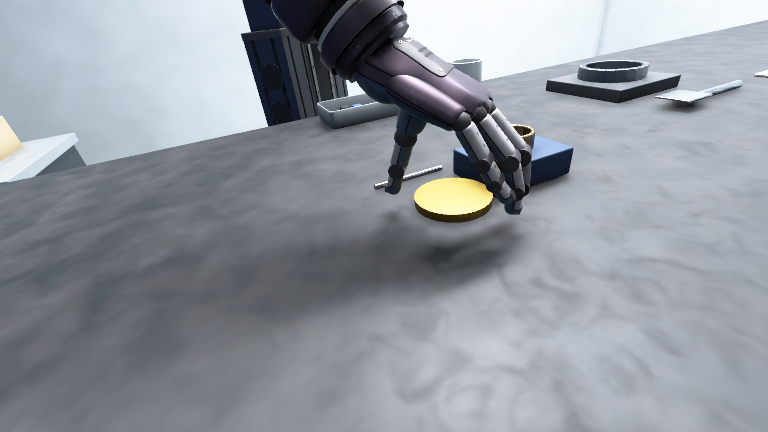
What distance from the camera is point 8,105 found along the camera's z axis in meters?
2.007

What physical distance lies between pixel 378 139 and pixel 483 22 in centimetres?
316.6

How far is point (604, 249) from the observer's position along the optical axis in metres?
0.231

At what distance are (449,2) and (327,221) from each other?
3.162 meters

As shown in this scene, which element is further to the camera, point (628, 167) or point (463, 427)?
point (628, 167)

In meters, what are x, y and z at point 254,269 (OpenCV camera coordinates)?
(-0.099, 0.041, 0.254)

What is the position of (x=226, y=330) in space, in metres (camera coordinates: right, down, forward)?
(-0.097, 0.070, 0.205)

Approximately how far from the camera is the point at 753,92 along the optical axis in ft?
1.589

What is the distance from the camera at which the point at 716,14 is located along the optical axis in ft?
9.089

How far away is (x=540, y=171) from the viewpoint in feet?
1.023

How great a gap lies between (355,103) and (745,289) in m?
0.566

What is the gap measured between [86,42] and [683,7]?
4.616 meters

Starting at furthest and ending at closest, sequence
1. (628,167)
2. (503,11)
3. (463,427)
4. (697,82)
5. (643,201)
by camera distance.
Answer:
(503,11)
(697,82)
(628,167)
(643,201)
(463,427)

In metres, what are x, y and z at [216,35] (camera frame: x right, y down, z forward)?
(-1.140, -1.229, 2.271)

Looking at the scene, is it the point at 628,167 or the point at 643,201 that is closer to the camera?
the point at 643,201

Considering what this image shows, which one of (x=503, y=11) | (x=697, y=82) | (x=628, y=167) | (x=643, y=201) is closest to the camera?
(x=643, y=201)

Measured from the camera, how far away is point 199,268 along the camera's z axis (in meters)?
0.262

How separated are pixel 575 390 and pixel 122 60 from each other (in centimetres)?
285.4

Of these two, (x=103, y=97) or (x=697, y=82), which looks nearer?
(x=697, y=82)

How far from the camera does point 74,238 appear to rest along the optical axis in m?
0.326

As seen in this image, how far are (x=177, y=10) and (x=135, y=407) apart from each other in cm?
269.7

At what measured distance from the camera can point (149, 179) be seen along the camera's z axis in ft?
1.451

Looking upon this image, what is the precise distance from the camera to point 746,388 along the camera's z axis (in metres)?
0.146
